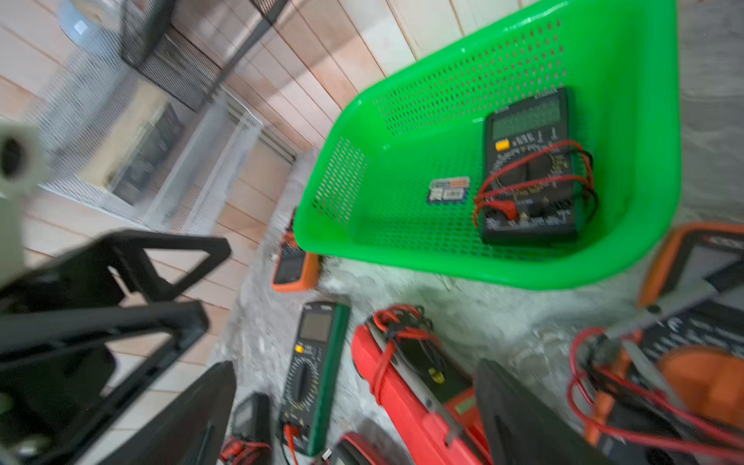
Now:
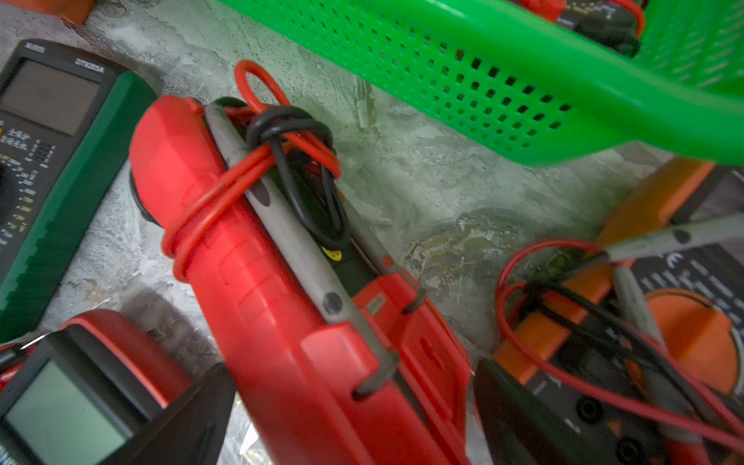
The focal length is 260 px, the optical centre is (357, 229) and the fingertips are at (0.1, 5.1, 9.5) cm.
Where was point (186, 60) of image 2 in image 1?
[357, 285]
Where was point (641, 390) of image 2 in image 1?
[677, 432]
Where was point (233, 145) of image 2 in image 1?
[382, 342]
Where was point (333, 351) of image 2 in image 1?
[433, 425]
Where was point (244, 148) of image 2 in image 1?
[385, 342]
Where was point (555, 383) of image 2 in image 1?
[620, 441]
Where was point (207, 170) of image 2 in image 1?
[376, 355]
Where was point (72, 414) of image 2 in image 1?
out of view
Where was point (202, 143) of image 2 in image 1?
[372, 344]
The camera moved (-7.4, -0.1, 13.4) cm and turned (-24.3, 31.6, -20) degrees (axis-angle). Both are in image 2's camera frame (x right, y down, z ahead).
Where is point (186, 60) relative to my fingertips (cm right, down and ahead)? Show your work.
In image 1: (357, 285)
Lens distortion: small, but non-square pixels can throw off triangulation
Depth by eye ≈ 19.6 cm
Right of the camera ≈ -12.8 cm
Down from the camera ≈ -11.9 cm
From the fingertips = (right, down, depth) - fingertips = (-12.8, -11.9, 19.6) - (0.1, 5.1, 9.5) = (-12.9, -17.0, 10.1) cm
Between the fingers? no
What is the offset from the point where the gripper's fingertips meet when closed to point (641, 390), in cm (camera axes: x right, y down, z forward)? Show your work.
In image 1: (677, 432)
Lens distortion: small
Corrected for the turn = (677, 432) rotated by (24.3, -31.6, 20) degrees = (391, 297)
Shift in x = 391 - 641 = -250 px
Pixels from centre = 391 - 357 = 34 px
Depth = (focal length × move right - pixels from centre × move ahead) / shift = (260 × (-7.4) - 34 × 13.4) / (-250) = (-1924 - 455.6) / (-250) = -2379.6 / (-250) = 9.5 cm
Right of the camera ≈ 10.4 cm
Down from the camera ≈ 5.5 cm
From the fingertips = (right, down, depth) - fingertips = (10.4, 5.5, 9.5) - (0.1, 5.1, 9.5) = (10.3, 0.4, 0.0) cm
Between the fingers? no
